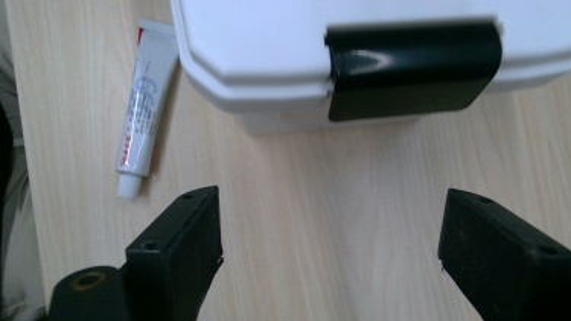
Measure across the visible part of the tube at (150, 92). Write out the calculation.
Physical size ~ 13.3 cm
Edges: (133, 196), (162, 23)
Size in the image = sqrt((162 - 133)**2 + (196 - 23)**2) = 175 px
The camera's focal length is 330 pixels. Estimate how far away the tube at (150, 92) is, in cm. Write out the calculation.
Distance = focal length * physical size / size in the image = 330 * 13.3 / 175 = 25.1 cm
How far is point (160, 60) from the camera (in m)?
0.25
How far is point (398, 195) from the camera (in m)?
0.27
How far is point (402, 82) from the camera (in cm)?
12.5
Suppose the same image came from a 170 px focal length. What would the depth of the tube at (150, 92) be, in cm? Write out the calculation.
Distance = focal length * physical size / size in the image = 170 * 13.3 / 175 = 12.9 cm
